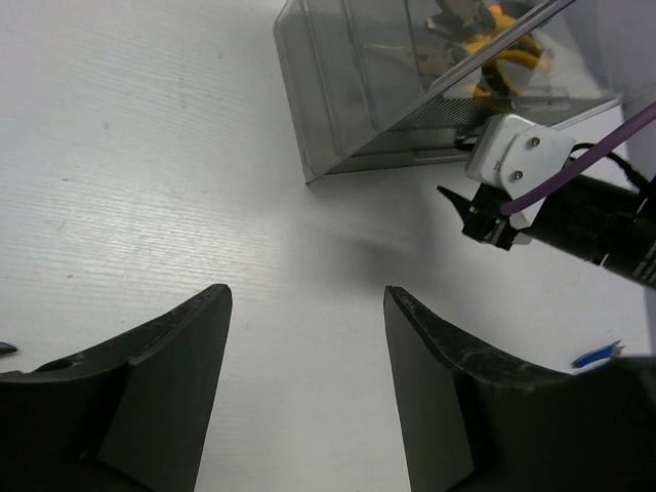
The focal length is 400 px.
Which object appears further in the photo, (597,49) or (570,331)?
(570,331)

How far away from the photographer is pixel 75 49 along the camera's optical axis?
304 mm

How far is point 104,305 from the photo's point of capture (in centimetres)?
28.5

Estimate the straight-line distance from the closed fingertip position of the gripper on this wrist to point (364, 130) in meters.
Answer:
0.19

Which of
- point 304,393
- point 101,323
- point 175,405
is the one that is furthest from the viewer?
point 304,393

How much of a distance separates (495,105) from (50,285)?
0.34 metres

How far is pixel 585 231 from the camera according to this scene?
10.79 inches

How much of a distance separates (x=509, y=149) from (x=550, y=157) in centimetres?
2.3

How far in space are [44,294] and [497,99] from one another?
0.34 m

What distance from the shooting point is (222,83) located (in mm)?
357

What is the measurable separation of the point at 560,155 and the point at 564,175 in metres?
0.02

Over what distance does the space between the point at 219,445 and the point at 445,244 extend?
304mm

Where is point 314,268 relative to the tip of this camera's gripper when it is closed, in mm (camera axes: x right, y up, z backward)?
(0, 0, -219)

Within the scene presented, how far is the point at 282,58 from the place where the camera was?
0.39 meters

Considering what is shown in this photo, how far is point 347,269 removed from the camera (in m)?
0.39

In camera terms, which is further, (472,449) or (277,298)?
(277,298)

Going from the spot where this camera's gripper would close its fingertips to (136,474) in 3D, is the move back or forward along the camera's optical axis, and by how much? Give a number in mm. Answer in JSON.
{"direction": "back", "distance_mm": 69}

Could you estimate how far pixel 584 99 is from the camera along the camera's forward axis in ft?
1.13

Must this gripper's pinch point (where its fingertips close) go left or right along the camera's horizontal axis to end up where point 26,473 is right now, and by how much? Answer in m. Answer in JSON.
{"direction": "left", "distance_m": 0.035}

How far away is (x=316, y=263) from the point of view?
1.216ft

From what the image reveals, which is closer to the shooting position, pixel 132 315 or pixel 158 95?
pixel 132 315

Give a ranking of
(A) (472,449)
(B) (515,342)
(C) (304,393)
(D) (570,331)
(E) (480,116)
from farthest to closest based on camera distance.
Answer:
(D) (570,331) → (B) (515,342) → (C) (304,393) → (E) (480,116) → (A) (472,449)

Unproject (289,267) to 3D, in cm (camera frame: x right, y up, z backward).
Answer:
(-2.7, -1.5, -35.8)

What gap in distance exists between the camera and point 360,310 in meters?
0.38

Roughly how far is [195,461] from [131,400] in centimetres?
4.8

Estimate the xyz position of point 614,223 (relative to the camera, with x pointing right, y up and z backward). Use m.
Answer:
(0.196, 0.017, -0.265)

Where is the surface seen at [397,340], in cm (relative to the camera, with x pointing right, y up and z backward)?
(2.4, -2.8, -12.4)
